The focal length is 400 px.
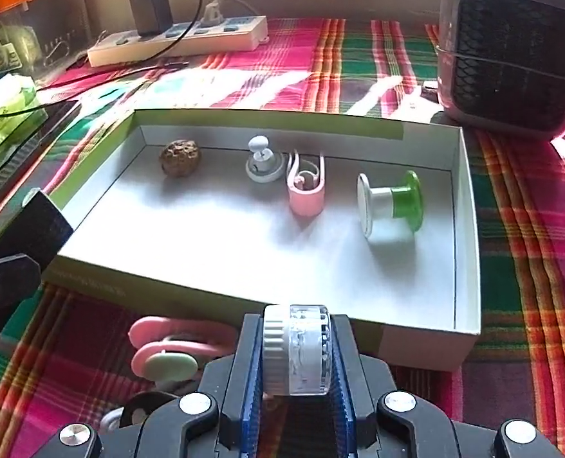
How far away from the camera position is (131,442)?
0.233 ft

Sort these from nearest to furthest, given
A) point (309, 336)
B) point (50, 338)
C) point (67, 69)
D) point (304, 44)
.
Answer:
point (309, 336) → point (50, 338) → point (304, 44) → point (67, 69)

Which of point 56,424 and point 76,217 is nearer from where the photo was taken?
point 56,424

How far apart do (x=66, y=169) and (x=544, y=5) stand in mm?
396

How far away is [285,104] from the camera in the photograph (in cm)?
33.8

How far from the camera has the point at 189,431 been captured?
0.072 m

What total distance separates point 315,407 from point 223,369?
7.9 cm

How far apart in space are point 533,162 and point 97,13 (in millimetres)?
730

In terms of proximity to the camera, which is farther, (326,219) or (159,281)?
(326,219)

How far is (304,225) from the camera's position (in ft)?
0.752

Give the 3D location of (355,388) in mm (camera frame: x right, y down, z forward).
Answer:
(16, 36, 83)

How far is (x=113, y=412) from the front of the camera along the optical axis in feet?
0.477

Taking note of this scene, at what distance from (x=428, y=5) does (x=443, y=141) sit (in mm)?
398

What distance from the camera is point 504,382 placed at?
0.494ft

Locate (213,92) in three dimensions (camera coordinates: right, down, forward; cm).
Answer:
(-6.7, -13.4, 36.7)

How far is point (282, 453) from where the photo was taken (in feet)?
0.472

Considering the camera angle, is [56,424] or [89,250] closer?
[56,424]

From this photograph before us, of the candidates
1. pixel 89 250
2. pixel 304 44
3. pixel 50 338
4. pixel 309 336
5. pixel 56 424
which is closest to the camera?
pixel 309 336

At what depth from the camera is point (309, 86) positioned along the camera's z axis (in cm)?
35.8

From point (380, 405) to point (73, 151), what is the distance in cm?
34.7

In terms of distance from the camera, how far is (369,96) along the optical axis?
1.101 ft

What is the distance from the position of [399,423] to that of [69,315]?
0.640 ft

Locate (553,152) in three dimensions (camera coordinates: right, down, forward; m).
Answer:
(0.219, -0.062, 0.262)
